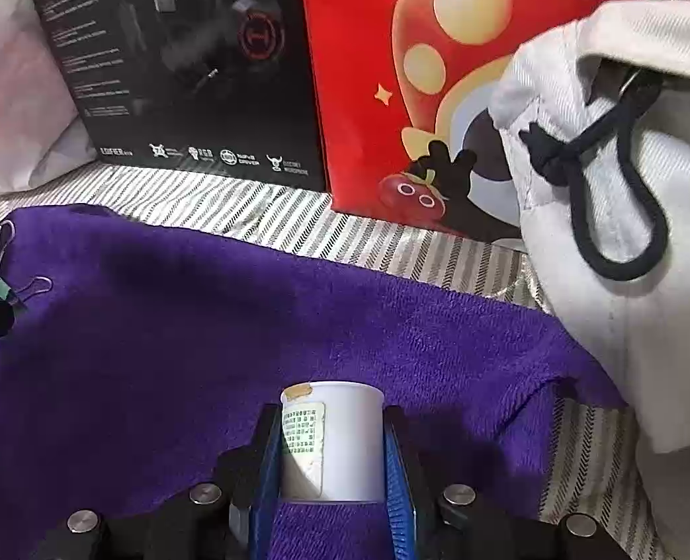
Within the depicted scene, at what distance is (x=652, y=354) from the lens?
7.2 centimetres

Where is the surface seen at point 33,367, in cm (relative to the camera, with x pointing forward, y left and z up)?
(17.1, 17.0, -4.4)

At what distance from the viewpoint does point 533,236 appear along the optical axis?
11.4 cm

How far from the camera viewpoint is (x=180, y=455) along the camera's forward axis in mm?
142

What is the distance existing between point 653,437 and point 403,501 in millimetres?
66

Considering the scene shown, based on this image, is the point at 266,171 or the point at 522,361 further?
the point at 266,171

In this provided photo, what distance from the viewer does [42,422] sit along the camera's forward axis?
0.495 feet

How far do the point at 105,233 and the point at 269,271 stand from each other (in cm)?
10.0

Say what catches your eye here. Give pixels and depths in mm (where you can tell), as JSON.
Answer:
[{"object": "small white box", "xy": [335, 439], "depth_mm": 95}, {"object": "pale drawstring bag", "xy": [689, 260]}]

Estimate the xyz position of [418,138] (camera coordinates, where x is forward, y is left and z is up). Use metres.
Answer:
(0.163, -0.031, 0.060)

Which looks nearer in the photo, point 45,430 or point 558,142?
point 558,142

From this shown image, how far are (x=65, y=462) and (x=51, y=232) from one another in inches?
5.45

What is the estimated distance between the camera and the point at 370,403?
103mm

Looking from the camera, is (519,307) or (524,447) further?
(519,307)

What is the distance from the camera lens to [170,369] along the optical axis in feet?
0.546

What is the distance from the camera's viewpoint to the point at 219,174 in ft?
0.852

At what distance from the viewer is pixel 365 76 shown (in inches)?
6.10

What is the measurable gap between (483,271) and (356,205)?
7.5cm
